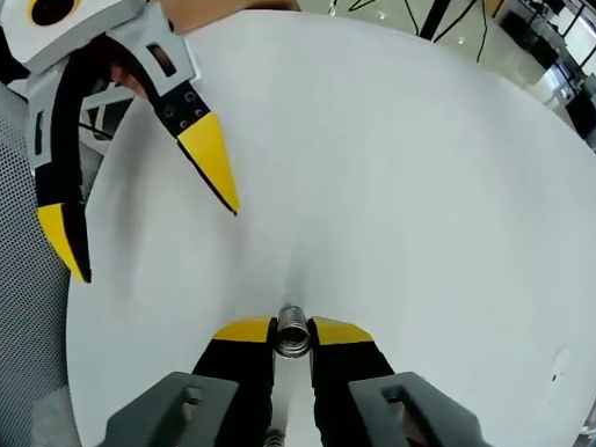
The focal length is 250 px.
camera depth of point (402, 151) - 20 cm
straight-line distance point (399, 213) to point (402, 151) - 6 cm
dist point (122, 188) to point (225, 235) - 11 cm
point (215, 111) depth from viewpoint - 20 cm
